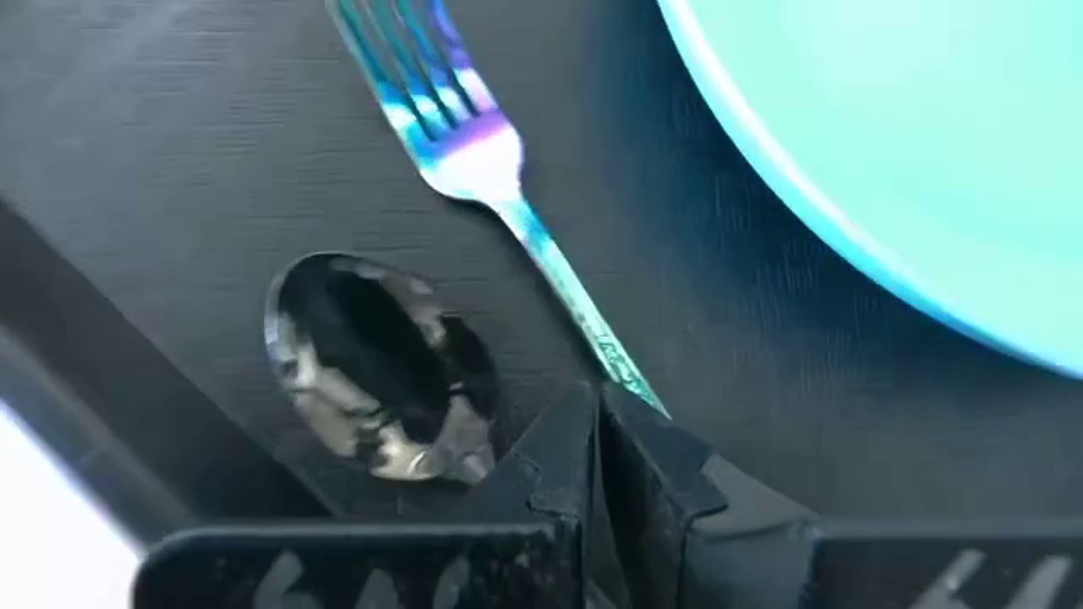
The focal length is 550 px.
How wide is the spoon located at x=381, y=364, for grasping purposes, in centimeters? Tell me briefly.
For the spoon located at x=381, y=364, the width is 5.0 cm.

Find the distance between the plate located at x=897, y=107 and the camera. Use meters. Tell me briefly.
The z-distance from the camera to the plate located at x=897, y=107 is 0.139 m.

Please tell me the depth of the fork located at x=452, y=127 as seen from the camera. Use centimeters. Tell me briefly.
Along the camera's viewing axis, the fork located at x=452, y=127 is 13.2 cm out.

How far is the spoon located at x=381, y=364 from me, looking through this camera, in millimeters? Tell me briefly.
The range from the camera to the spoon located at x=381, y=364 is 125 mm.

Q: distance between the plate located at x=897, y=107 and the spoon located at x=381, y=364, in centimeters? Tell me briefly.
From the plate located at x=897, y=107 to the spoon located at x=381, y=364 it is 14.3 cm.

